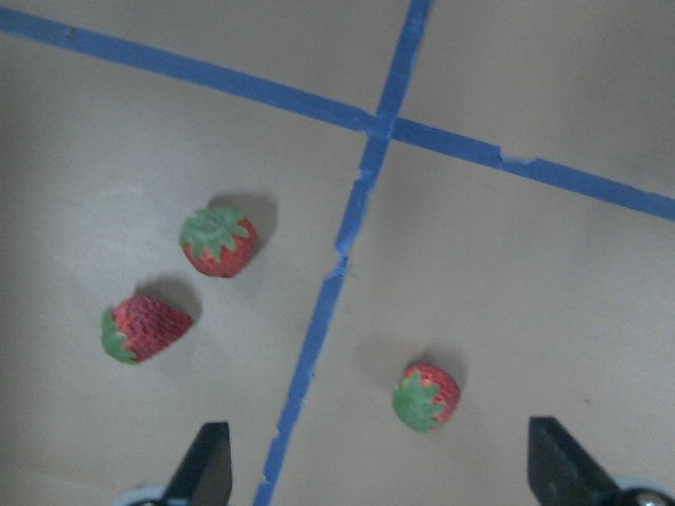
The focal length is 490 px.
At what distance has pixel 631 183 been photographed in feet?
0.733

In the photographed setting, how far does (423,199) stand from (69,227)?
167mm

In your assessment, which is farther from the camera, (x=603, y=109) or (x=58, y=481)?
(x=58, y=481)

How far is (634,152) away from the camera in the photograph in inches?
8.61

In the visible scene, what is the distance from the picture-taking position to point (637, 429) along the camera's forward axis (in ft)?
0.876

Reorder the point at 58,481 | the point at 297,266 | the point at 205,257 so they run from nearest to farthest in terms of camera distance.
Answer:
the point at 205,257, the point at 297,266, the point at 58,481

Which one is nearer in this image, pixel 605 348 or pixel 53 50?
pixel 53 50

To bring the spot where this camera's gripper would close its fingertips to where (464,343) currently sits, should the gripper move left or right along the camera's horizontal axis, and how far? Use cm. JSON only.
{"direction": "right", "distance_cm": 5.2}

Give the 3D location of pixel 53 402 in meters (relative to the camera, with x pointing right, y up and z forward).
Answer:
(-0.154, -0.079, 0.262)

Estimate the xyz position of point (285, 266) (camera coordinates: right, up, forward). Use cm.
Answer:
(-2.6, -0.6, 23.6)

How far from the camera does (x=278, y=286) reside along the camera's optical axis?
0.239m

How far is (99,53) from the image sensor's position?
20.6cm

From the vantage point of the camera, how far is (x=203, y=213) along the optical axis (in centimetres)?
21.1

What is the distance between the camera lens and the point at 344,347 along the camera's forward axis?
9.87 inches

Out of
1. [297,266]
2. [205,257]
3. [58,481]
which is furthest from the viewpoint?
[58,481]

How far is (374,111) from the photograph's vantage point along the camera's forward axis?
0.699ft

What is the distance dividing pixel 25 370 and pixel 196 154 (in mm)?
150

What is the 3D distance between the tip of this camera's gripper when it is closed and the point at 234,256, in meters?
0.092

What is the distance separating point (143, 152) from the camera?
8.61 inches

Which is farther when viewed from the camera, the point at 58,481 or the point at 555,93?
the point at 58,481

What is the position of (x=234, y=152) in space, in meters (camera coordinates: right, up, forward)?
(-0.047, 0.046, 0.219)

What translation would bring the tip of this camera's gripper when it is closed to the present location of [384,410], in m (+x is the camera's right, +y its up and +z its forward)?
(0.012, -0.026, 0.103)

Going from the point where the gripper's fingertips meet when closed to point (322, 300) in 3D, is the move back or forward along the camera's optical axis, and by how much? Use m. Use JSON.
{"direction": "forward", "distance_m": 0.082}

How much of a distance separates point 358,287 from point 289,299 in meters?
0.034

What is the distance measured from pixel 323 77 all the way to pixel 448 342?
142mm

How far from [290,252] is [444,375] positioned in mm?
96

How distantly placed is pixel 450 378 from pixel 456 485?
0.081 meters
